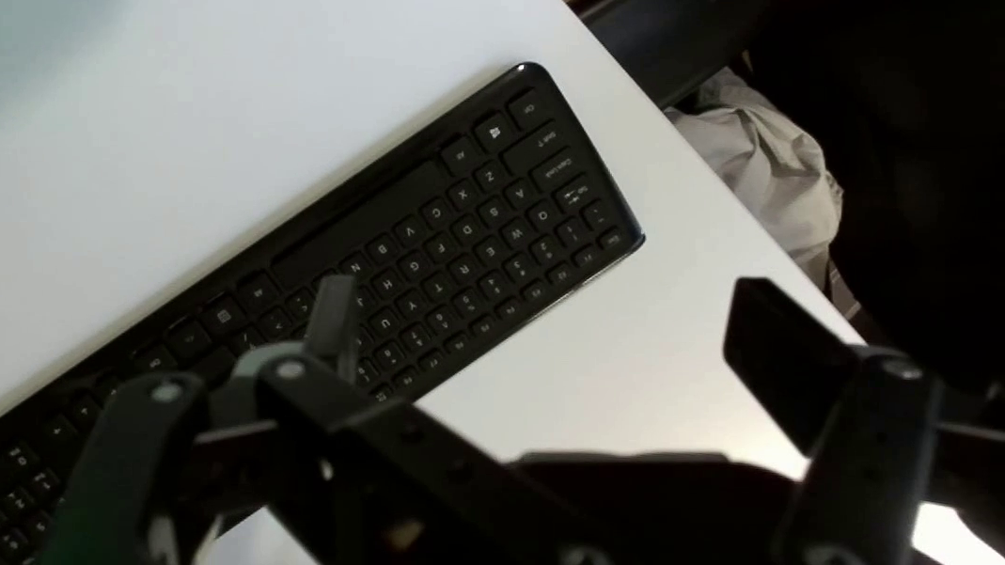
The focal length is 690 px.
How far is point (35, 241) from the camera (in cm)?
37.9
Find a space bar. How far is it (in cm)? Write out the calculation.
Pixel: (325, 249)
Edges: (278, 279), (441, 174)
Span in pixels = √((441 − 278)² + (279 − 174)²) = 194 px
Physical span ≈ 11.1 cm
Depth = focal length × physical span ÷ span in pixels = 690 × 11.1 ÷ 194 = 39.5 cm
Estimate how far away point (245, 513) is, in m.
0.425
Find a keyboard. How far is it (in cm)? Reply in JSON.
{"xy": [480, 221], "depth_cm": 40.7}
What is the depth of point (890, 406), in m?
0.102
